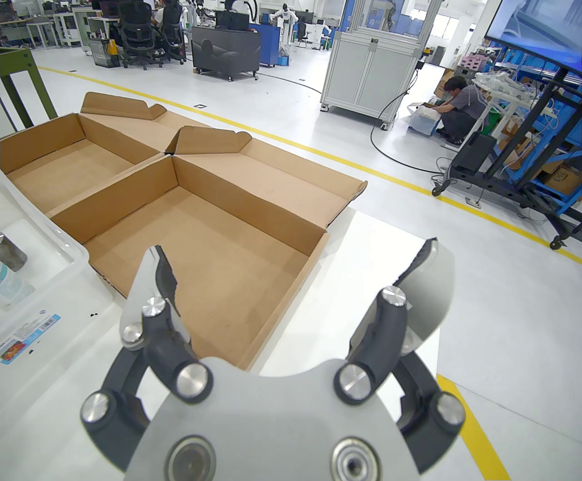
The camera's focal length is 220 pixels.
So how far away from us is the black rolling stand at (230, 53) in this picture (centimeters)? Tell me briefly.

I'd estimate 297.1 centimeters.

